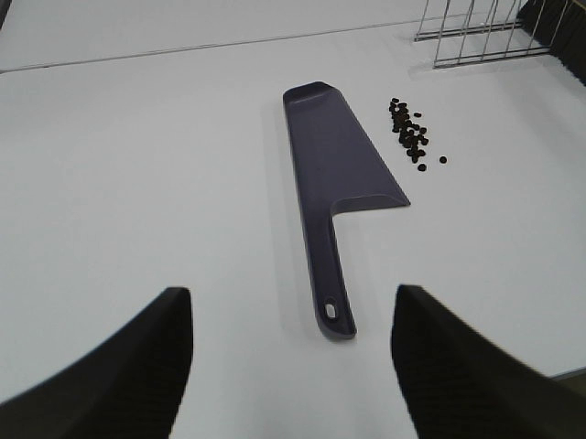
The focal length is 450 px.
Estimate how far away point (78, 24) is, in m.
0.737
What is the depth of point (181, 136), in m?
0.552
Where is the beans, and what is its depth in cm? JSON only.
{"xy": [409, 133], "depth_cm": 54.2}
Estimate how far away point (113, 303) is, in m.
0.405
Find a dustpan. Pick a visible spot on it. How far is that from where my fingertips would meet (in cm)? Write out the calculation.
Where the fingertips would meet: at (291, 318), depth ≈ 12.1 cm
Dustpan: at (334, 155), depth ≈ 51.0 cm
Ahead = object depth - fingertip depth = 51.0 - 12.1 = 38.9 cm
Right of the fingertips ≈ 4.9 cm
Down from the fingertips ≈ -8.1 cm
Straight-line distance = sqrt(ahead^2 + right^2 + down^2) = sqrt(38.9^2 + 4.9^2 + (-8.1)^2) = 40.0 cm
